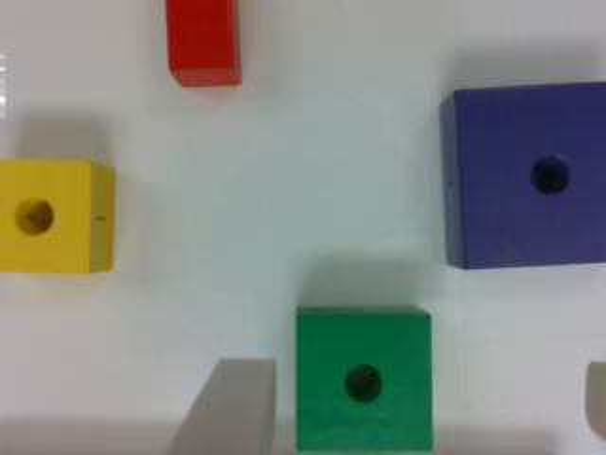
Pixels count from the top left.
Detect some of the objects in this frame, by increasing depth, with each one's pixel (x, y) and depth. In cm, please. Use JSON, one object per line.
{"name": "yellow block", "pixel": [55, 217], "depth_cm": 24.8}
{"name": "blue block", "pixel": [525, 167], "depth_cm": 24.8}
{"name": "red block", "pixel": [203, 35], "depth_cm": 24.8}
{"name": "green block", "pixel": [364, 374], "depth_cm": 26.6}

